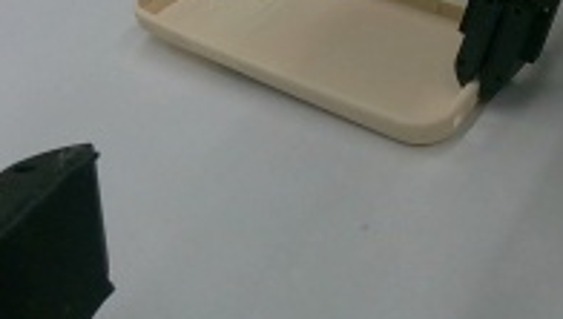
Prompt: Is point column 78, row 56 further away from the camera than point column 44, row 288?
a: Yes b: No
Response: a: Yes

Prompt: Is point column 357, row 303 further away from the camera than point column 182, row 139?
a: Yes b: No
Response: b: No

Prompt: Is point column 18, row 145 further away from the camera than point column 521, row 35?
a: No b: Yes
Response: b: Yes

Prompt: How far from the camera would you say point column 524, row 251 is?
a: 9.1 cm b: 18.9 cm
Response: b: 18.9 cm

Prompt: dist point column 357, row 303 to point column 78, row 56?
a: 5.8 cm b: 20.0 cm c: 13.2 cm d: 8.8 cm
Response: b: 20.0 cm

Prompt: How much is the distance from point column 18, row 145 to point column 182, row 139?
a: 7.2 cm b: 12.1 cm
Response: a: 7.2 cm

